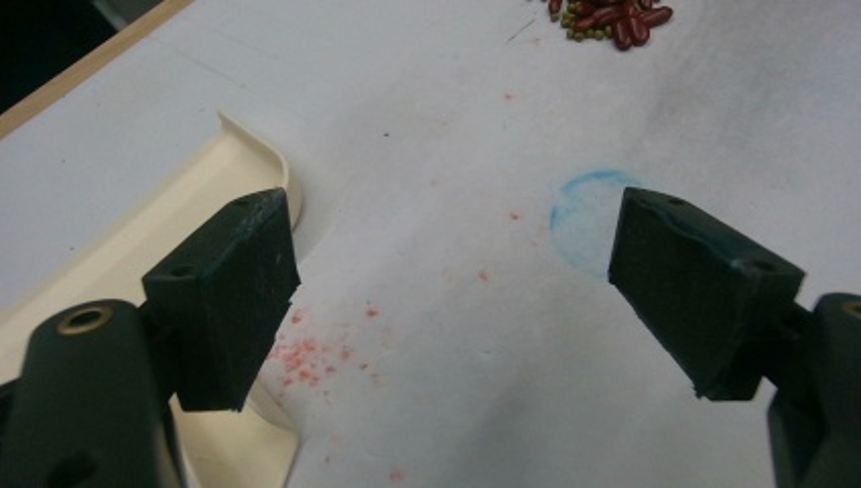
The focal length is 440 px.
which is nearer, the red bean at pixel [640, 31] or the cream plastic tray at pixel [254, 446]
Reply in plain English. The cream plastic tray is nearer the lens.
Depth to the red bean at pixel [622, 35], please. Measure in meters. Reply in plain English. Maybe 0.216m.
